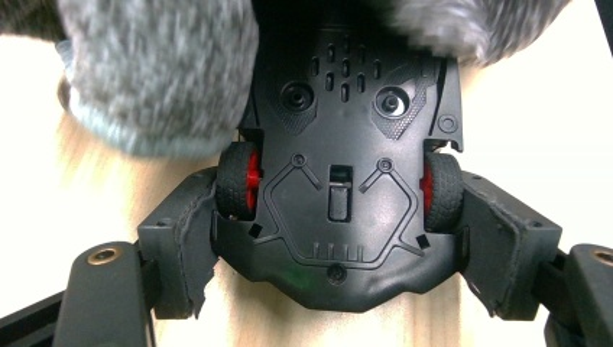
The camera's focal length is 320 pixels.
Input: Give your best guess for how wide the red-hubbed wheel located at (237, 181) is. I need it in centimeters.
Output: 1.1 centimeters.
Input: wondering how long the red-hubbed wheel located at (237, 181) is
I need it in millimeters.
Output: 21 millimeters.
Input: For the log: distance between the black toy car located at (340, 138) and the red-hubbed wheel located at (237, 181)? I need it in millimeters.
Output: 29 millimeters.
